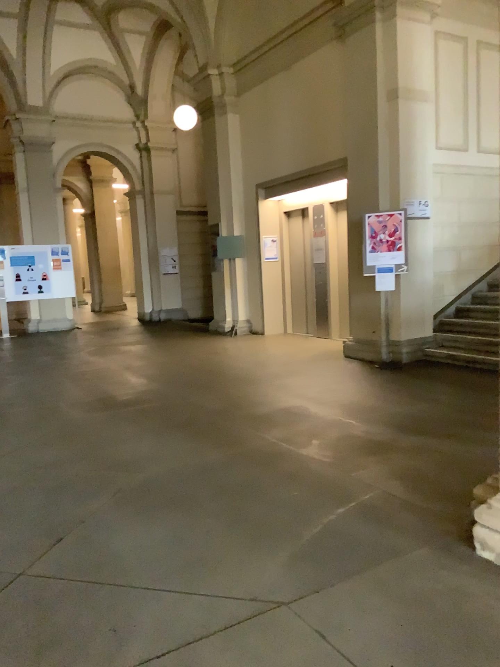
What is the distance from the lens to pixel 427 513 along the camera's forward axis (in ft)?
8.87

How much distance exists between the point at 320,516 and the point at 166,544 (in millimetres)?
767

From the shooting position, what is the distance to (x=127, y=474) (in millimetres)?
3422

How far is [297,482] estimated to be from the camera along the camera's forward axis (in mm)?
3195

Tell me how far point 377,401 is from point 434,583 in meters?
2.71

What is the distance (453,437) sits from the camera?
3762 mm

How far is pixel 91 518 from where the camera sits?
2.83 metres

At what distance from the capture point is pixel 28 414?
4906 mm

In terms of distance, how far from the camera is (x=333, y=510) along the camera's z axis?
110 inches

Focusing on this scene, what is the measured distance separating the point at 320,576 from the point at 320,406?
2.54 m

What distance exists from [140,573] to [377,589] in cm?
96

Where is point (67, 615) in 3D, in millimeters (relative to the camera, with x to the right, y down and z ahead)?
(-671, 1069, 2049)

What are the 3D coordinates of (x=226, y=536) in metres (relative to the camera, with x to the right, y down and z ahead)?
(-0.10, 0.98, 2.59)

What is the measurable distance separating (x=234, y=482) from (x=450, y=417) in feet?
6.28

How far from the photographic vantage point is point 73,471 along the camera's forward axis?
3.51 meters

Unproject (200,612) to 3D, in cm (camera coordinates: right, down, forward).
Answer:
(-18, 105, 204)

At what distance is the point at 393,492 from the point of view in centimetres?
297
